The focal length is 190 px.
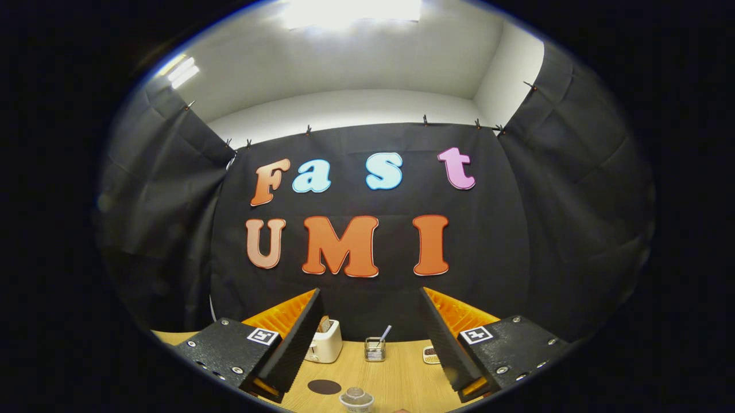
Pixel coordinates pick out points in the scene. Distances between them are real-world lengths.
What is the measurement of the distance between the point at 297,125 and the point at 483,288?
185.4 cm

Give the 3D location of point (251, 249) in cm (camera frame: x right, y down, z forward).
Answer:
(-63.2, 21.3, 83.0)

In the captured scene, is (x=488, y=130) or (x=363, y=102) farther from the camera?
(x=363, y=102)

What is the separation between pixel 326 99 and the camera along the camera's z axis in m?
1.55

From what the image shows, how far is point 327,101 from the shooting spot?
5.002 ft

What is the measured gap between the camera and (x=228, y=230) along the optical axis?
897 mm

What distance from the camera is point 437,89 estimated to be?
152.3 centimetres

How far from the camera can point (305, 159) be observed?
3.302ft

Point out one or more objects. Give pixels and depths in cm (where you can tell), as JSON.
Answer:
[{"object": "table", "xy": [402, 372]}, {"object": "toaster", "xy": [325, 342], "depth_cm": 41.7}, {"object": "coaster", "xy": [324, 386]}, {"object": "small holder", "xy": [375, 348], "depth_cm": 47.7}, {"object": "bottle", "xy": [356, 399]}]

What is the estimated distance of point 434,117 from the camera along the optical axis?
1.32 metres

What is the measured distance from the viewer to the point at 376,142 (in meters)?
0.98

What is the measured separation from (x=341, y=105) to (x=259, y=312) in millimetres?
1933

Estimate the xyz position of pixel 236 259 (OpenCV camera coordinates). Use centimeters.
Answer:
(-75.6, 29.3, 82.6)

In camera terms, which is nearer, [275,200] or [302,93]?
[275,200]

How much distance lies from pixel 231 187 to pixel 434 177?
4.259ft

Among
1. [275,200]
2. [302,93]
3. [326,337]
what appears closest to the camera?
[326,337]

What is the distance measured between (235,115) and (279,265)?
2605mm

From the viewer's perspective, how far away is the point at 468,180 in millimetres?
817
